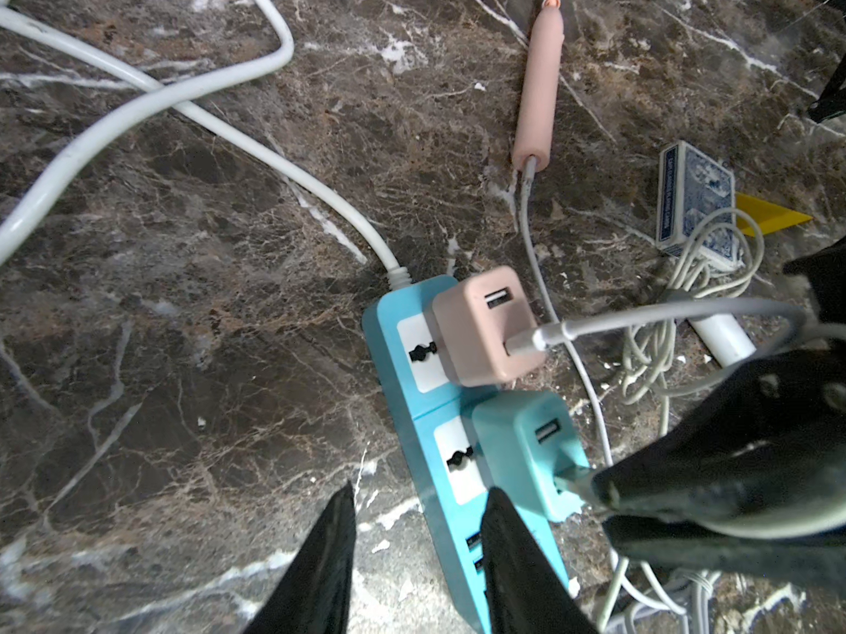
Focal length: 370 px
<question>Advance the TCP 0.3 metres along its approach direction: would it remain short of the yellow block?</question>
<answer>No.</answer>
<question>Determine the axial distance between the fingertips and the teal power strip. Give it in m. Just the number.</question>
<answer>0.069</answer>
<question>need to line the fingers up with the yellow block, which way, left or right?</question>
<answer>right</answer>
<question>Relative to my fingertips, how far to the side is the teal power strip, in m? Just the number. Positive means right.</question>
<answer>+0.008</answer>
